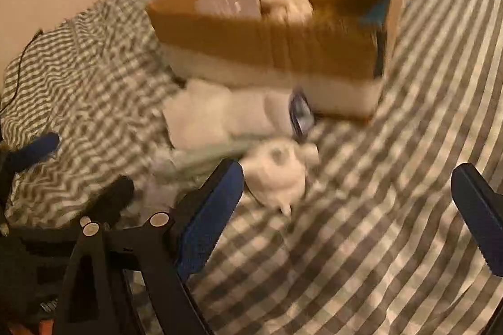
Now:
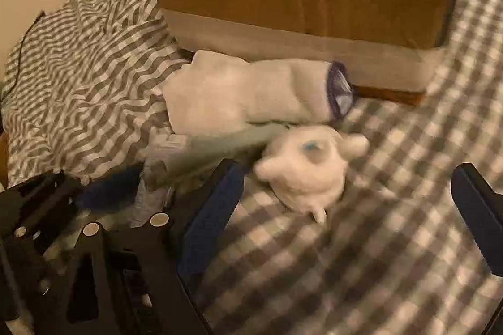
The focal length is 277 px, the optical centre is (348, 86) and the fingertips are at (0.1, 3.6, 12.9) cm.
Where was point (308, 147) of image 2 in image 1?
[274, 152]
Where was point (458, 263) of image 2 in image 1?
[397, 250]
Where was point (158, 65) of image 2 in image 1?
[155, 90]
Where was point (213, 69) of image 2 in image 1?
[203, 95]
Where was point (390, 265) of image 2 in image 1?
[339, 248]
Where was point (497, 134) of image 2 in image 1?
[433, 148]
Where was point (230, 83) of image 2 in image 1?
[217, 107]
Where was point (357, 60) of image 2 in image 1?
[313, 89]
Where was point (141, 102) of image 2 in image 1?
[142, 120]
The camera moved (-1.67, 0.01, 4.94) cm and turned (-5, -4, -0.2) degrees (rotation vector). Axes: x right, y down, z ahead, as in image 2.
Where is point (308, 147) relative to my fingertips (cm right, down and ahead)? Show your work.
Same point in image 1: (274, 152)
Lens distortion: too large to triangulate
Depth by eye ~ 12.1 cm
Right of the camera = (x - centre x) * depth / focal length = (308 - 348) * 12.1 / 277 = -1.7 cm
Down from the camera = (y - centre y) * depth / focal length = (147 - 86) * 12.1 / 277 = 2.7 cm
From the fingertips = (right, down, depth) - fingertips = (-1.7, 2.7, 12.1) - (0.1, 3.6, 12.9) = (-1.8, -0.9, -0.8) cm
Is that point where the fingertips would close? maybe
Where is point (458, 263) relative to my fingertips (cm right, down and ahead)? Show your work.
Same point in image 1: (397, 250)
Lens distortion: too large to triangulate
Depth by eye ~ 12.3 cm
Right of the camera ~ 6.2 cm
Down from the camera ~ 10.0 cm
From the fingertips = (right, down, depth) - fingertips = (6.2, 10.0, 12.3) - (0.1, 3.6, 12.9) = (6.1, 6.4, -0.6) cm
Is that point where the fingertips would close? no
